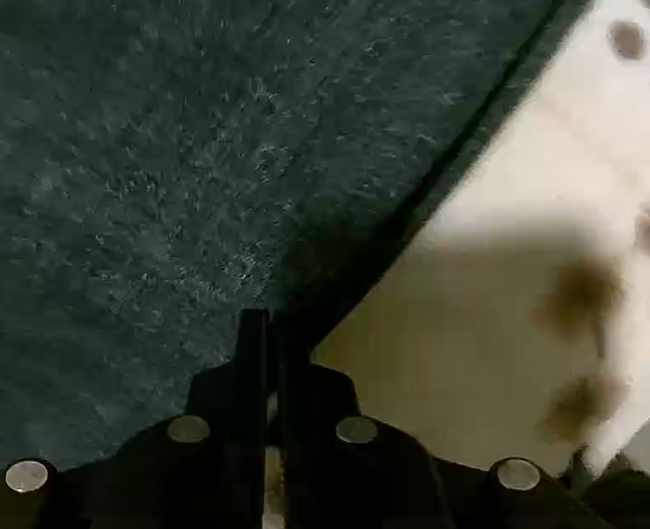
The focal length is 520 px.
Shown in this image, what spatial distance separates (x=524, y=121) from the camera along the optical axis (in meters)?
0.14

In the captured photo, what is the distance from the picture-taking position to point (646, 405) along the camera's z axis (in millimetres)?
156

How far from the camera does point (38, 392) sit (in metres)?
0.17

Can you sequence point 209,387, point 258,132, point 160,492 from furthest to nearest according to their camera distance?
point 258,132, point 209,387, point 160,492

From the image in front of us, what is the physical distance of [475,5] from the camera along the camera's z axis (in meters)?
0.13

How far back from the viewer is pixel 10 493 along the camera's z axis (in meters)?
0.07

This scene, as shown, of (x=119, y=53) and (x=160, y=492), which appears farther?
(x=119, y=53)

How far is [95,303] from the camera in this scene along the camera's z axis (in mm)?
156

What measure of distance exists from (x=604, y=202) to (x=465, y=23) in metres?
0.07

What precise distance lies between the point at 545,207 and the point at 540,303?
30 millimetres

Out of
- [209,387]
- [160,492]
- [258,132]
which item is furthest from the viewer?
[258,132]

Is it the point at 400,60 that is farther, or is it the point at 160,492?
the point at 400,60

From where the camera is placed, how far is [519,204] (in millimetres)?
144

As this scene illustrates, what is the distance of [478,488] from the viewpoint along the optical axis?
0.259 feet

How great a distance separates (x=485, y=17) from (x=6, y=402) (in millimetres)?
214

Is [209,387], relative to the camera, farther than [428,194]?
No

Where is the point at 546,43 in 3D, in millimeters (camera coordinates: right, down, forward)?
(66, -61, 130)

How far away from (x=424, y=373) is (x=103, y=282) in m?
0.11

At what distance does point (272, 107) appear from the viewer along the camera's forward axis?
0.454ft

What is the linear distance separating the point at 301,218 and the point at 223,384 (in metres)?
0.06

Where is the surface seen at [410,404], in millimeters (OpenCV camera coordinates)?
(28, 46, 162)

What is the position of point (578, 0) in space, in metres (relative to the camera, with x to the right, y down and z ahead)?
(0.078, -0.075, 0.125)
